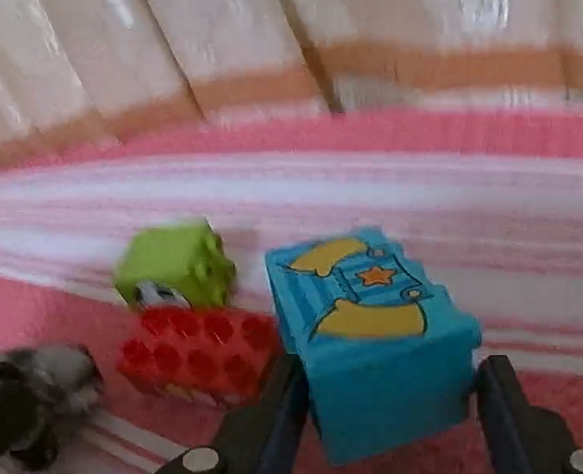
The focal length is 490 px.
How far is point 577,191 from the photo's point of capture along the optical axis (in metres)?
0.193

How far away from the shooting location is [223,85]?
31.5 cm

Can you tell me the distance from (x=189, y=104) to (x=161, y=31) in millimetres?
60

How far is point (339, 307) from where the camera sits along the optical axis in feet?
0.376

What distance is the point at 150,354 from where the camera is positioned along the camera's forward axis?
0.172 m

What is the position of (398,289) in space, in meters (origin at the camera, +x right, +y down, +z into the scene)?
(0.026, 0.013, 0.117)

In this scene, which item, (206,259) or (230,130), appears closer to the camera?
(206,259)

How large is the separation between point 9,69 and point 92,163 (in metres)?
0.133

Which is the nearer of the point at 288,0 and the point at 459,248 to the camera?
the point at 459,248

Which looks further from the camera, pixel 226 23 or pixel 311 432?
pixel 226 23

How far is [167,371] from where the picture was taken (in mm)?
165

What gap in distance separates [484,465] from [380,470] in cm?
3.1

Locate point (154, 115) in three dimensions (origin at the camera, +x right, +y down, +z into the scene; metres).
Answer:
(-0.108, -0.092, 0.356)

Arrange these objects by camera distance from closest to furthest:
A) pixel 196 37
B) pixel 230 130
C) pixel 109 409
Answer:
pixel 109 409, pixel 196 37, pixel 230 130

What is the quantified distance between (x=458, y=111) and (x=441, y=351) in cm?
20.7

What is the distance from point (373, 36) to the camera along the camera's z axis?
0.278 metres

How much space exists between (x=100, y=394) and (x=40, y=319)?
83 millimetres

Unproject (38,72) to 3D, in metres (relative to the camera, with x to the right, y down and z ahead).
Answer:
(-0.229, -0.140, 0.370)

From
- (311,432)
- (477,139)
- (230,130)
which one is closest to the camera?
(311,432)

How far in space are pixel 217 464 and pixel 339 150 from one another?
0.219 m

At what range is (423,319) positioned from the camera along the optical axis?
0.347 feet

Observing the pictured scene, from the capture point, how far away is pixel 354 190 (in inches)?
9.53

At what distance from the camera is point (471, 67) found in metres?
0.253
